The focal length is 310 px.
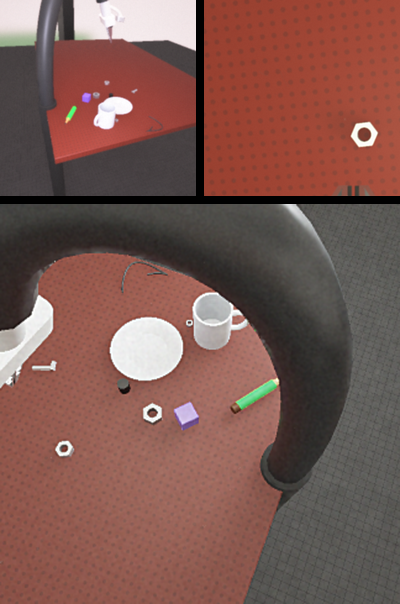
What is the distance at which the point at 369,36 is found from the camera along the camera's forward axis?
0.357m

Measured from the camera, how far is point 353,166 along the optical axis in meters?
0.355

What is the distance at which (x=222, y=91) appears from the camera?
0.399 meters

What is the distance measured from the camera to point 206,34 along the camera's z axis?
0.407m

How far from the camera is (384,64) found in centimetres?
35.2

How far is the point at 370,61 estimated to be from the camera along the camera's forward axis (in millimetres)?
356

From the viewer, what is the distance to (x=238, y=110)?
1.290 ft

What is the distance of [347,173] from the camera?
0.357 m
